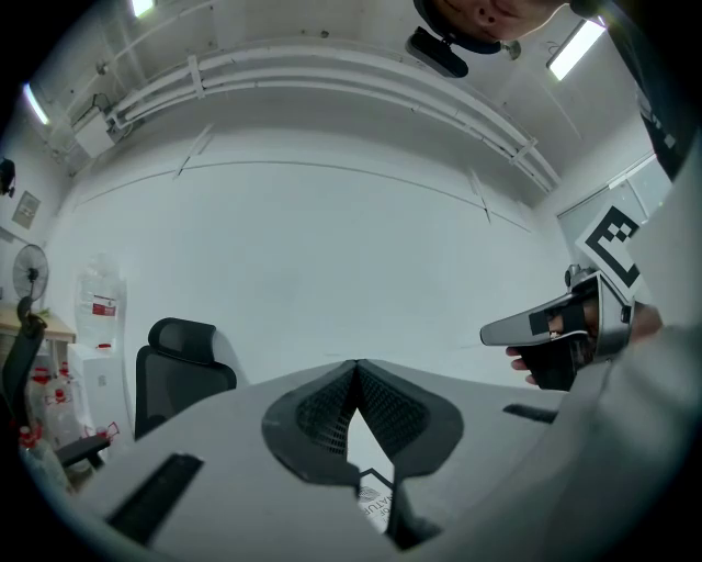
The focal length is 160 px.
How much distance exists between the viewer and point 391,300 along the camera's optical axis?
2.669ft

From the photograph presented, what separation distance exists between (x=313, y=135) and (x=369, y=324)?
143.7cm

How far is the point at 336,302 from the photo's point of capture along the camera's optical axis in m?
0.759

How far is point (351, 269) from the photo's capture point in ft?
2.672

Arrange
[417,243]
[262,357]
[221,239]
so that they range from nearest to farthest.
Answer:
[262,357]
[221,239]
[417,243]

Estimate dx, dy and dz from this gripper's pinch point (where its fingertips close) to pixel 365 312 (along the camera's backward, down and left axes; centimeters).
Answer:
(-66.4, 10.4, -5.2)

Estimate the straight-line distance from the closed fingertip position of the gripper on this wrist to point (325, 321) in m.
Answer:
0.647

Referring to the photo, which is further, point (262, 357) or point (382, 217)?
point (382, 217)

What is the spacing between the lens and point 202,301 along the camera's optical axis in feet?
2.074

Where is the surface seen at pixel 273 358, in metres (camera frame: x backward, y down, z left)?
(-0.643, 0.346, 0.346)

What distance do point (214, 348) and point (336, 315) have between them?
1.948ft

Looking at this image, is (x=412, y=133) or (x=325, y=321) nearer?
(x=325, y=321)

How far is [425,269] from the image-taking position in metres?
0.900

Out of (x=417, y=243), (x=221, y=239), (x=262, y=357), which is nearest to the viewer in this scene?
(x=262, y=357)

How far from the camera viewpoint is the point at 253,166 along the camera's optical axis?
2.874 ft

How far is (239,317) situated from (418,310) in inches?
34.33

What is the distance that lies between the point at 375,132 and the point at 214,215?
1470 millimetres

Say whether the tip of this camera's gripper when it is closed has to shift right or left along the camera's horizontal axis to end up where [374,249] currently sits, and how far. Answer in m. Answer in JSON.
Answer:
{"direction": "right", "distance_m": 0.106}

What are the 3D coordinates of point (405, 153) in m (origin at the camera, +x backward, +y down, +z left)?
(-1.192, -1.084, -0.448)

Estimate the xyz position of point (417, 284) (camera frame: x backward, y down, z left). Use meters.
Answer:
(-0.865, 0.031, -0.348)

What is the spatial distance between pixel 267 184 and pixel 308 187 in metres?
0.256

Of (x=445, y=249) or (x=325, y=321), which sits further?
(x=445, y=249)

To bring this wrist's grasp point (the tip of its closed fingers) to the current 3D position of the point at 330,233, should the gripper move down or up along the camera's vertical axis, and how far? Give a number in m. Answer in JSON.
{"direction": "up", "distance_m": 0.293}

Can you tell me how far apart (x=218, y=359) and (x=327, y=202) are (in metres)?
0.975

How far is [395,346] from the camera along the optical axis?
0.758m

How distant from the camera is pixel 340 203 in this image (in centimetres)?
90.6

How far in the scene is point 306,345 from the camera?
2.251 feet
